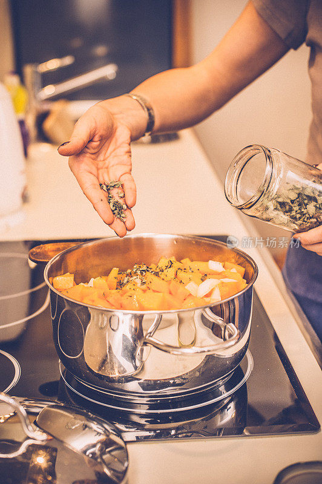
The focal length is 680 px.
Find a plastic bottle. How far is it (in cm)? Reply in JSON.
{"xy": [19, 104], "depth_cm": 162.4}
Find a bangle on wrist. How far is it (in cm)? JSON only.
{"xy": [146, 110], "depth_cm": 98.5}
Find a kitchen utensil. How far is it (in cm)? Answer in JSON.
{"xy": [133, 332], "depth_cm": 65.5}
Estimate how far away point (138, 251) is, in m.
0.87
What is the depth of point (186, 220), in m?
1.22
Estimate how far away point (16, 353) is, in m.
0.79
